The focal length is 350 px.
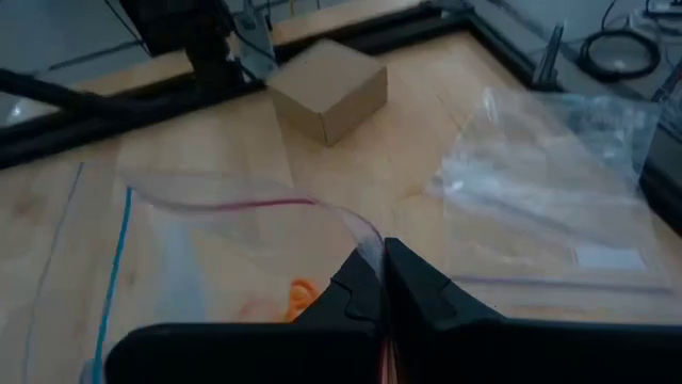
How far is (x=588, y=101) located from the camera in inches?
13.75

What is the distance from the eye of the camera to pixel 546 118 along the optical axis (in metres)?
0.37

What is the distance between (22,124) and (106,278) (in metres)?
0.34

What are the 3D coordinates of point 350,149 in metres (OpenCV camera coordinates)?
(0.006, -0.050, 0.400)

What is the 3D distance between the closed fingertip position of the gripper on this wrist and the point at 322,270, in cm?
21.3

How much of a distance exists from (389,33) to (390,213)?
12.08 inches

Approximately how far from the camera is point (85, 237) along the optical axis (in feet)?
1.25

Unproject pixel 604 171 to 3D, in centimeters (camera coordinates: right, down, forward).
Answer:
(24.2, -2.1, 31.9)

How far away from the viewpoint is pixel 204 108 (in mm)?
489

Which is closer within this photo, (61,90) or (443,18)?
(61,90)

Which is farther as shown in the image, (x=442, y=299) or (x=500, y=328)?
(x=442, y=299)

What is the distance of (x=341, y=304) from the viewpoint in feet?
0.21

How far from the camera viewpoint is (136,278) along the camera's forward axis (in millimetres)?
339

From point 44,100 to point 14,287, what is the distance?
224 mm

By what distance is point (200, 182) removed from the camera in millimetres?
404

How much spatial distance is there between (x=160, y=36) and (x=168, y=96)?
0.11m

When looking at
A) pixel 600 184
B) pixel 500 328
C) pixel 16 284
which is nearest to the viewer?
pixel 500 328

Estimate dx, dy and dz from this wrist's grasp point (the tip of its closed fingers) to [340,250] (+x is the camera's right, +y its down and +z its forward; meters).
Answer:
(-0.014, 0.035, 0.215)

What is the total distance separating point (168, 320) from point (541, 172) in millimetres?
375

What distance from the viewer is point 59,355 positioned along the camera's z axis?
30.3cm

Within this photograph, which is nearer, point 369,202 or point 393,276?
point 393,276

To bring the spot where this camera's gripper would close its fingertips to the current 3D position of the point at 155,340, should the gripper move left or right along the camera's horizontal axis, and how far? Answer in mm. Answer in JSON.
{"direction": "left", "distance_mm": 30}

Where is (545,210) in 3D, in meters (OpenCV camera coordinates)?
(0.182, 0.016, 0.312)

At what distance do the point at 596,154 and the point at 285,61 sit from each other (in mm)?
410

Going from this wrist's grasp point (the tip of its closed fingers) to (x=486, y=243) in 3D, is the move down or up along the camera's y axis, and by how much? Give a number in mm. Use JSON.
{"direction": "down", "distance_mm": 26}

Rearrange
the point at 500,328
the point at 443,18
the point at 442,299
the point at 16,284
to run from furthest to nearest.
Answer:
the point at 443,18, the point at 16,284, the point at 442,299, the point at 500,328

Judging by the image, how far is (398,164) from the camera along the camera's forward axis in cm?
37.5
